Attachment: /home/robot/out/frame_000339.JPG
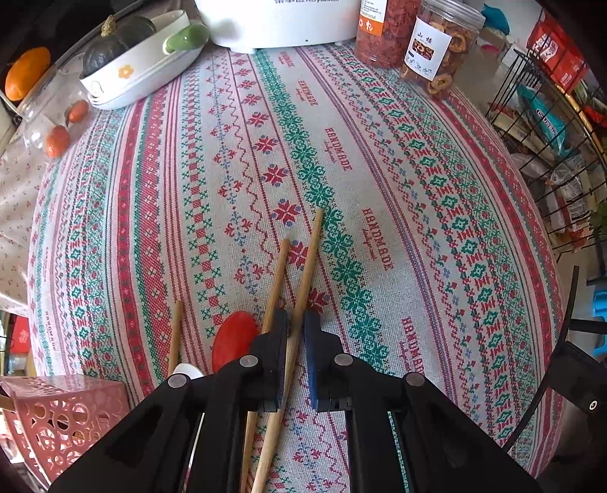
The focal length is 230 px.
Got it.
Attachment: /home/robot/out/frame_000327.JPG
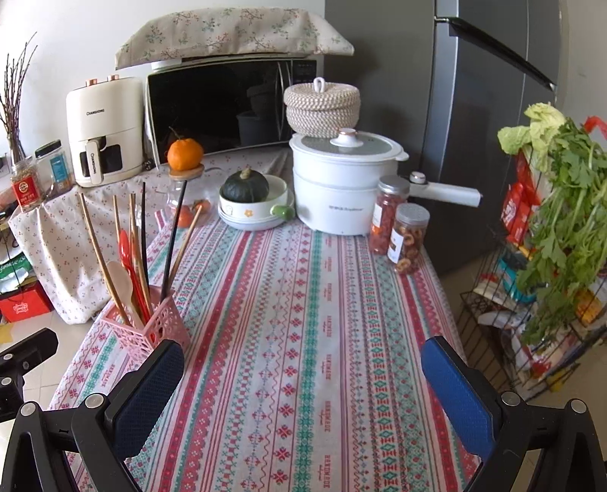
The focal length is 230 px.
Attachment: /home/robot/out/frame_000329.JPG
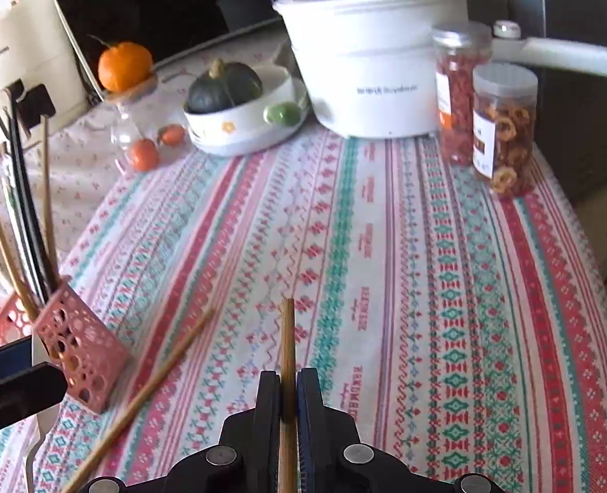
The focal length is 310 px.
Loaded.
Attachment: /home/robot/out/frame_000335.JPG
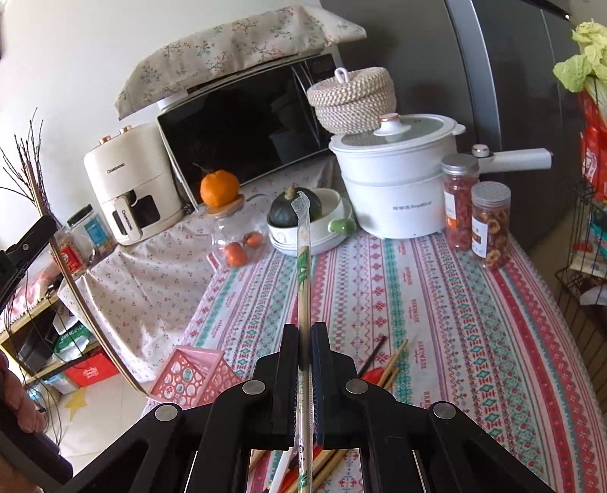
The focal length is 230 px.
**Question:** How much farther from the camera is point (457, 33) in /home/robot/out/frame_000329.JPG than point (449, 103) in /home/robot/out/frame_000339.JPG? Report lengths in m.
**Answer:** 0.11 m

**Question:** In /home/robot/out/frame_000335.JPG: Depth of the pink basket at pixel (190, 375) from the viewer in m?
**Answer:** Roughly 0.30 m

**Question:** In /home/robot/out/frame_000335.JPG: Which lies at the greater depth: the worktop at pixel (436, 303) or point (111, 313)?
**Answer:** Point (111, 313)

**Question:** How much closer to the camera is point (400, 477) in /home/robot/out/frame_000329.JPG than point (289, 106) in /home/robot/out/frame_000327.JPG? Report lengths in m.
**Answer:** 0.48 m

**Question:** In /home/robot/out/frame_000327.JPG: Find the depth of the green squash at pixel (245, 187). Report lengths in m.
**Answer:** Roughly 0.57 m

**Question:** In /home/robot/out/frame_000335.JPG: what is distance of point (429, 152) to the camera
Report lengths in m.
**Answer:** Roughly 0.37 m

